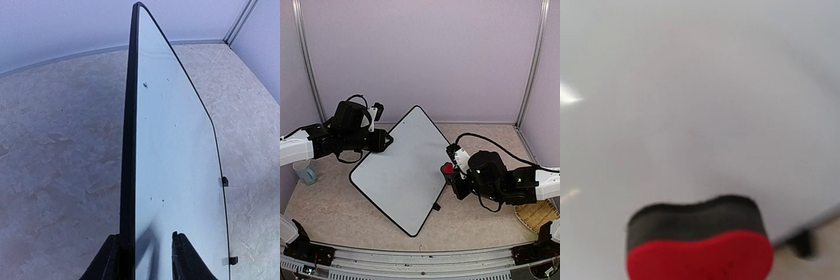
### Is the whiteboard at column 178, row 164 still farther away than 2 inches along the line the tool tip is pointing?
Yes

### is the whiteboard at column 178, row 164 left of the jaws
No

